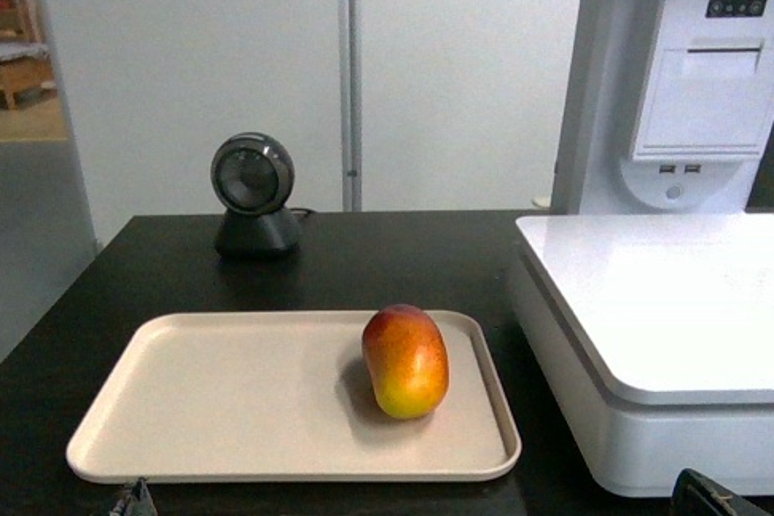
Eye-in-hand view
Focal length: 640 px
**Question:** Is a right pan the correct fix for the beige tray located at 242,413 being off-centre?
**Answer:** no

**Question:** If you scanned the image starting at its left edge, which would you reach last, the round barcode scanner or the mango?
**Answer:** the mango

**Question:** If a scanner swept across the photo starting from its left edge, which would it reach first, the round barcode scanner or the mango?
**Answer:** the round barcode scanner

